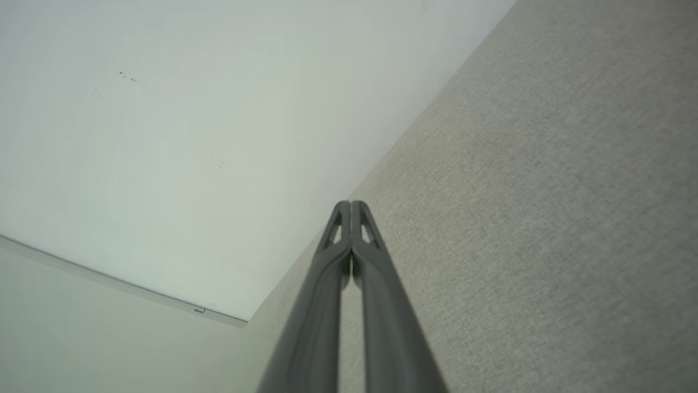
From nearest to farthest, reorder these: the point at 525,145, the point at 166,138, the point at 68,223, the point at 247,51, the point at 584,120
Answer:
1. the point at 584,120
2. the point at 525,145
3. the point at 247,51
4. the point at 166,138
5. the point at 68,223

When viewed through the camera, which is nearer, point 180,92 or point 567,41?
point 567,41

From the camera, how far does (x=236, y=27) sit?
50.9cm

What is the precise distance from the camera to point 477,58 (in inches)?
13.38

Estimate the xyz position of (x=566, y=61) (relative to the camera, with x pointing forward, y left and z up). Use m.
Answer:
(0.210, -0.181, 0.109)

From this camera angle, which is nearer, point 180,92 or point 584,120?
point 584,120

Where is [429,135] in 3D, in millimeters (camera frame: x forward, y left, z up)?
(336, -105, 74)

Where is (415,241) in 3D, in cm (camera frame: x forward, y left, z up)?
(25.5, -6.6, -4.6)

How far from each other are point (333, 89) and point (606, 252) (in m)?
0.539

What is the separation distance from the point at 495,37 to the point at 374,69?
0.270 m

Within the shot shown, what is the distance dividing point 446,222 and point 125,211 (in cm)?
88.7

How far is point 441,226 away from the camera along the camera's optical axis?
0.236 meters

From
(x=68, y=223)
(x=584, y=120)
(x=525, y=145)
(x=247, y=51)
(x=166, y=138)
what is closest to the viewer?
(x=584, y=120)

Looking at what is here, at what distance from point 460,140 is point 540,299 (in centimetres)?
17.3

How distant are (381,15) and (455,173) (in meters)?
0.413

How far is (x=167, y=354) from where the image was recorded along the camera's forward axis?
2.914ft

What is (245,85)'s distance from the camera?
56.9 centimetres

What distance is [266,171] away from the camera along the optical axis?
68.1 centimetres

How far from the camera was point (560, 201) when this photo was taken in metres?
0.162

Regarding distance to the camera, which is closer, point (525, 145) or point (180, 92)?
point (525, 145)

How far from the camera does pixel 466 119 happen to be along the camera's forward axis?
28.6 cm

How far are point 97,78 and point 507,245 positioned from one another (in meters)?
0.805

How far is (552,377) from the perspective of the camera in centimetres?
12.9
